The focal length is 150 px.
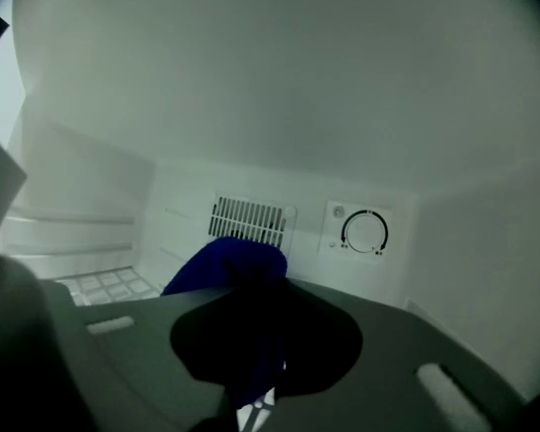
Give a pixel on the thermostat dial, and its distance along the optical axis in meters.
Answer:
(360, 231), 0.126 meters

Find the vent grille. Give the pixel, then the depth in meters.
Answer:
(249, 219), 0.156 meters

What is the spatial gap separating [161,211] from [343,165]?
0.234 metres

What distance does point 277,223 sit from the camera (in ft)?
0.486

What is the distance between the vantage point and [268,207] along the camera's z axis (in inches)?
5.93

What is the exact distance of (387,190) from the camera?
114 millimetres

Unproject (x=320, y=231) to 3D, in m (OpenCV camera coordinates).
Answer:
(0.047, 0.015, 0.136)

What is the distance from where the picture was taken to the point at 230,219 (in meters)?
0.162

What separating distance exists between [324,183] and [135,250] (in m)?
0.285

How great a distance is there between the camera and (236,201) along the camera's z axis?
16.1cm

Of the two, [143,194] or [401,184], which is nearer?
[401,184]

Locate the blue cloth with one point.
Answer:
(225, 258)

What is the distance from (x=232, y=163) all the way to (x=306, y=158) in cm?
8.2

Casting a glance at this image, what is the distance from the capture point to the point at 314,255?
0.137m

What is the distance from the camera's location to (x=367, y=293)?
4.73 inches

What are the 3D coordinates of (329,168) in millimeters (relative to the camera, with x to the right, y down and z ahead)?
(49, -39, 115)

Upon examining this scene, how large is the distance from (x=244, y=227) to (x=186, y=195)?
0.308 feet

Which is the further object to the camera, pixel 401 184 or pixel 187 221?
pixel 187 221

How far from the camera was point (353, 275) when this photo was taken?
125 millimetres

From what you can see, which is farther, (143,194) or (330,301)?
(143,194)
